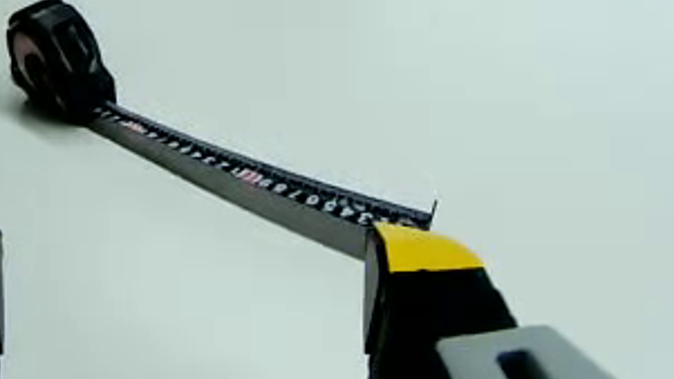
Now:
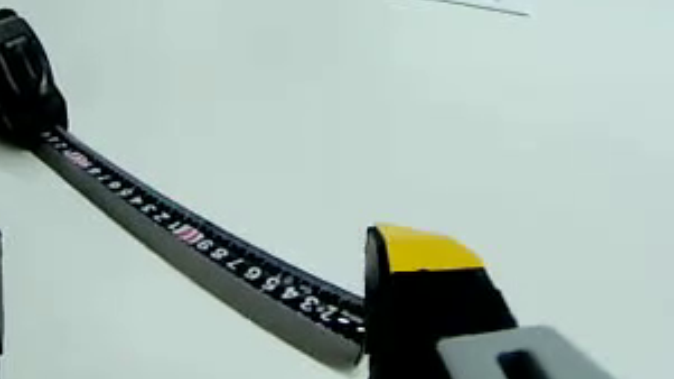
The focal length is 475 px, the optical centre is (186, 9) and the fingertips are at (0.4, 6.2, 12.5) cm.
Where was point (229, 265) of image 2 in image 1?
[291, 212]
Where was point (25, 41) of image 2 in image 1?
[76, 23]
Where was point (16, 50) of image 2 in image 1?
[69, 32]
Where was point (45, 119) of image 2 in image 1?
[96, 96]
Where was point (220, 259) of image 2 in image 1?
[284, 198]
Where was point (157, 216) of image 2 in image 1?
[219, 167]
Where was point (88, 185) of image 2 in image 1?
[149, 148]
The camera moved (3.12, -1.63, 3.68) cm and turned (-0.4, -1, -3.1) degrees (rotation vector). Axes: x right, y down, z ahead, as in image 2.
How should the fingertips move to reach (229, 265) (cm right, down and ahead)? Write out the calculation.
Match in image 1: (291, 212)
Lens distortion: too large to triangulate
Depth by eye ~ 18.6 cm
Right of the camera ~ 1.9 cm
Down from the camera ~ 11.2 cm
From the fingertips = (right, down, depth) - fingertips = (1.9, 11.2, 18.6) - (0.4, 6.2, 12.5) = (1.5, 5.0, 6.1) cm
Would the fingertips close on that exact spot? no
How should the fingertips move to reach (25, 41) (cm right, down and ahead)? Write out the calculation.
Match in image 1: (76, 23)
Lens distortion: too large to triangulate
Depth by eye ~ 30.2 cm
Right of the camera ~ -10.7 cm
Down from the camera ~ 2.1 cm
From the fingertips = (right, down, depth) - fingertips = (-10.7, 2.1, 30.2) - (0.4, 6.2, 12.5) = (-11.1, -4.1, 17.7) cm
Would the fingertips close on that exact spot? no
